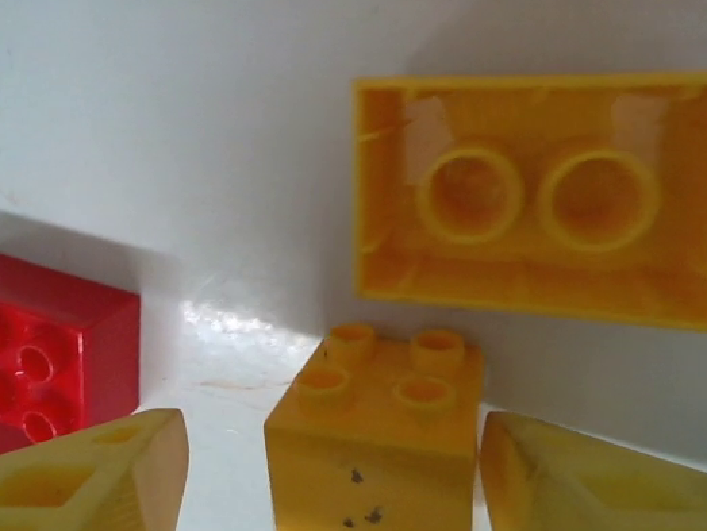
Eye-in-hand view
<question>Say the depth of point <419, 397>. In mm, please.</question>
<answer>88</answer>
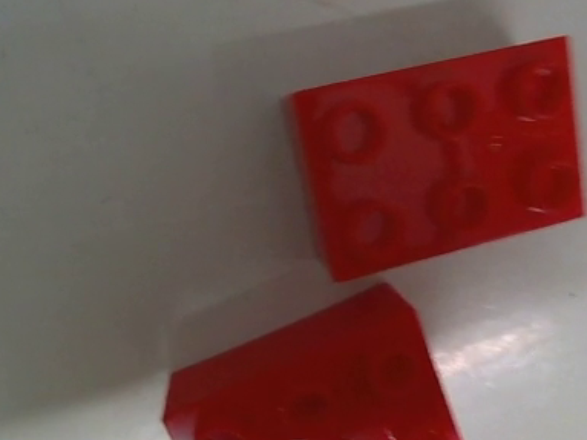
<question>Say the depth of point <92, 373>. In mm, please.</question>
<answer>118</answer>
